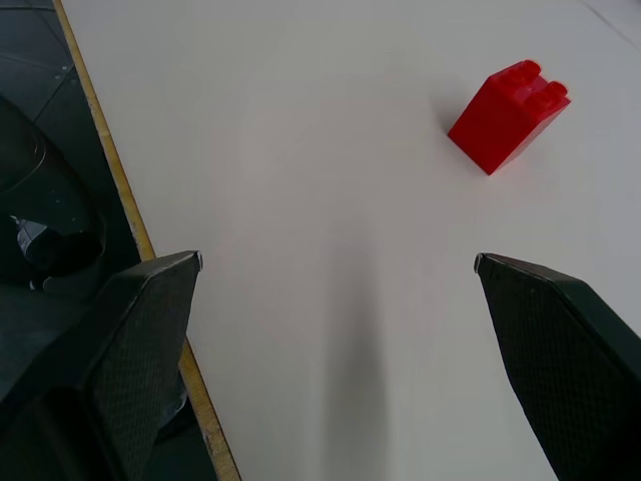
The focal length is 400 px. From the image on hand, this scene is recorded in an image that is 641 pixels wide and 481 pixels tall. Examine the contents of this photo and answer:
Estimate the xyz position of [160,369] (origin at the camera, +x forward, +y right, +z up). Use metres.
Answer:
(0.074, -0.029, -0.025)

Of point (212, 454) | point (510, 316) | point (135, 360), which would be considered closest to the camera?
point (135, 360)

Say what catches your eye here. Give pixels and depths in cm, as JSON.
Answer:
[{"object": "red cube", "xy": [508, 115], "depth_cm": 17.0}]

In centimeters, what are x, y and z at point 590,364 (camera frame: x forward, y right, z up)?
(6.1, 4.3, -2.0)

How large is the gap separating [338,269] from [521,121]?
10.1 cm

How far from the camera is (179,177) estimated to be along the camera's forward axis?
0.164 meters

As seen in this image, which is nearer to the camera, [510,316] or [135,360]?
[135,360]

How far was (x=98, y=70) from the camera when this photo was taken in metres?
0.190

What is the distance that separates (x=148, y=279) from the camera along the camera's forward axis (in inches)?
2.83

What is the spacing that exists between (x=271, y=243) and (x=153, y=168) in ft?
0.199

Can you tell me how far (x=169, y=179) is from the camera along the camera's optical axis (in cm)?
16.3

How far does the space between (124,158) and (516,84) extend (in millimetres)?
169

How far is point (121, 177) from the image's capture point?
0.161 metres

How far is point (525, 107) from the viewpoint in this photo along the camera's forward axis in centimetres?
16.5

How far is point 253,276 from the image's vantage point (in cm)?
14.4

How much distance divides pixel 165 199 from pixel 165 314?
90 mm

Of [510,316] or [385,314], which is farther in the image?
[385,314]

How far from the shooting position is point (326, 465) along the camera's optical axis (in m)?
0.118
